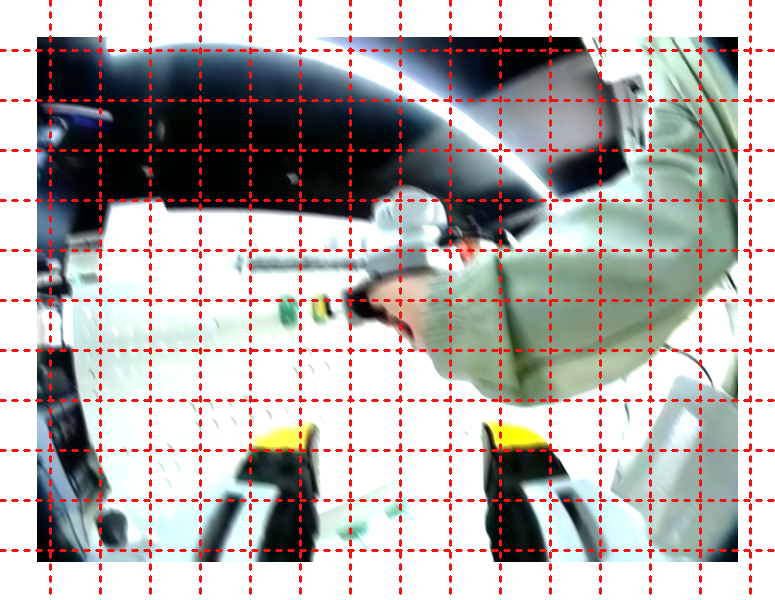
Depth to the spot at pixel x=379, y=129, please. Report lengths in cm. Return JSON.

{"estimate_cm": 223.9}

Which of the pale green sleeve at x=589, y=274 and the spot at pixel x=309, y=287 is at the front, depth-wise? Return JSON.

{"estimate": "pale green sleeve at x=589, y=274"}

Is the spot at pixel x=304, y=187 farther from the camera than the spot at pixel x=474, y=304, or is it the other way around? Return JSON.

{"estimate": "spot at pixel x=304, y=187"}

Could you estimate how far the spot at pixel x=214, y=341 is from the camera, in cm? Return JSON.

{"estimate_cm": 27.5}

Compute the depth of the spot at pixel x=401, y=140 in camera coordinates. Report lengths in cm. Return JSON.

{"estimate_cm": 244.9}

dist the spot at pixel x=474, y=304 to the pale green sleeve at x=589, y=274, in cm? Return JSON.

{"estimate_cm": 6.9}

